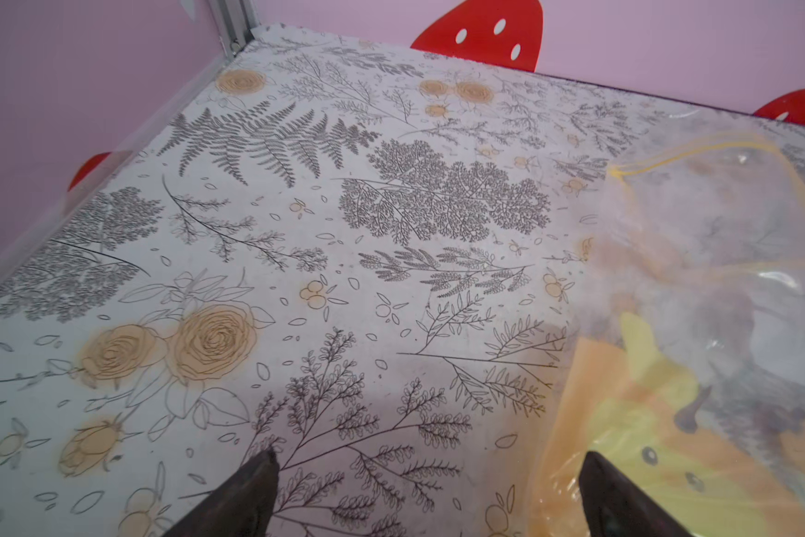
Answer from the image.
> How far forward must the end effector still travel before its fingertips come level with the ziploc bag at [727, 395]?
approx. 5.7 centimetres
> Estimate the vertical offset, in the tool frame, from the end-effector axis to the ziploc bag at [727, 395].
3.2 centimetres down
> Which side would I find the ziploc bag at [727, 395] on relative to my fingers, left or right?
right
